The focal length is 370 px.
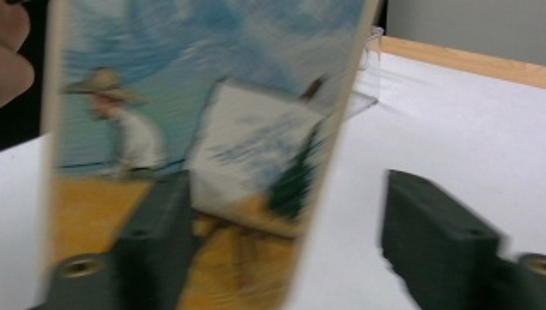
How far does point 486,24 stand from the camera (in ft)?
4.582

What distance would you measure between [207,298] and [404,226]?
59 millimetres

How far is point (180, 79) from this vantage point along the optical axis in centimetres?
7.9

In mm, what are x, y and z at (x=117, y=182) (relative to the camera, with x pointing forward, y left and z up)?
(92, 40, -7)

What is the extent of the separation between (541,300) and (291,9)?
0.239 ft

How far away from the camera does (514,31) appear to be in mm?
1329

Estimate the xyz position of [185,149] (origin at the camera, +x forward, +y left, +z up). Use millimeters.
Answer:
(84, 20, 1)

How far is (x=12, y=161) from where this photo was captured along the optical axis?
0.405 m

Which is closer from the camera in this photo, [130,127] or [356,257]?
[130,127]

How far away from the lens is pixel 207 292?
9.1 centimetres

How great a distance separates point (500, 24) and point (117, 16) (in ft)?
5.201

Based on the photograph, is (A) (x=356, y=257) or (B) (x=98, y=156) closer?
(B) (x=98, y=156)

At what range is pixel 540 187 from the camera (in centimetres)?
26.0

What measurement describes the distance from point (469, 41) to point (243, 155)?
163.8 cm

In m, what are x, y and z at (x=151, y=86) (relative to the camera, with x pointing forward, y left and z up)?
(0.079, 0.026, 0.015)

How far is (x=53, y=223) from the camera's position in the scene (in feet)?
0.331

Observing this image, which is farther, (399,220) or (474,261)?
(399,220)

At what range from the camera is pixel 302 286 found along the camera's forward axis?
0.726 ft

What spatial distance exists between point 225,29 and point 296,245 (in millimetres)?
52

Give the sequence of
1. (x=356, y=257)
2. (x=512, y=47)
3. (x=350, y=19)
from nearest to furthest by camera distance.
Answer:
(x=350, y=19) < (x=356, y=257) < (x=512, y=47)

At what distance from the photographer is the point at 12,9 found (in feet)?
0.384

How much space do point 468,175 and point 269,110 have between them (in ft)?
0.810

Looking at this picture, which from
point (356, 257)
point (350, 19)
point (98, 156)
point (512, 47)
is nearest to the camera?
point (350, 19)
